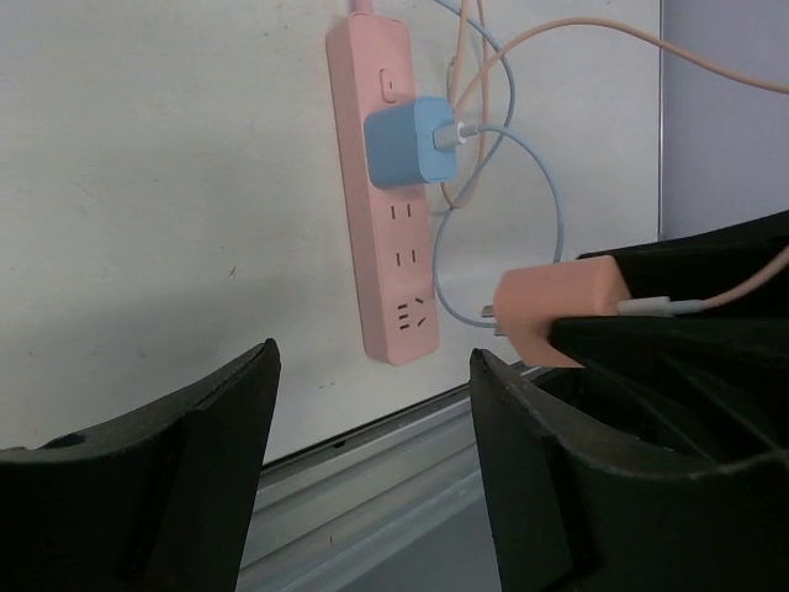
Toward the plug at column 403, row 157, the pink power strip must move in the image in this vertical direction: down.
Relative to the gripper, the pink power strip is on the left.
